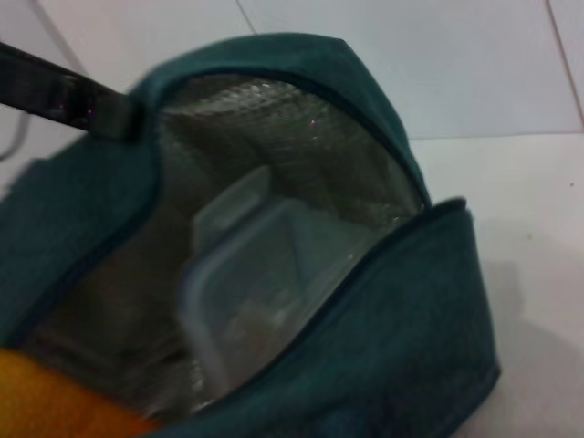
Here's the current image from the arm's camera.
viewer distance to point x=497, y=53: 44.5 centimeters.
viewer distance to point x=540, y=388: 27.4 centimeters.
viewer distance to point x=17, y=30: 128.2 centimeters.
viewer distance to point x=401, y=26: 49.7 centimeters.
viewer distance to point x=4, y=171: 132.5 centimeters.
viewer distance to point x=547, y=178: 40.7 centimeters.
